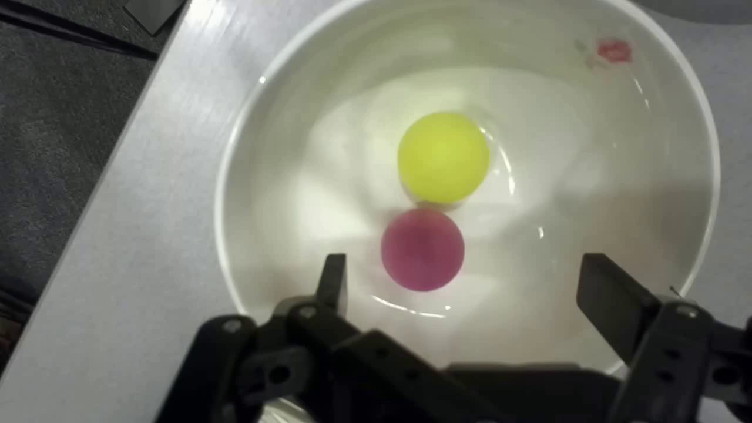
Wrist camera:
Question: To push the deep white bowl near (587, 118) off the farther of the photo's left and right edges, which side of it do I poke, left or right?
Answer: Right.

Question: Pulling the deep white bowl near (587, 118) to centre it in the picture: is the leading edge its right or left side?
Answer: Left.

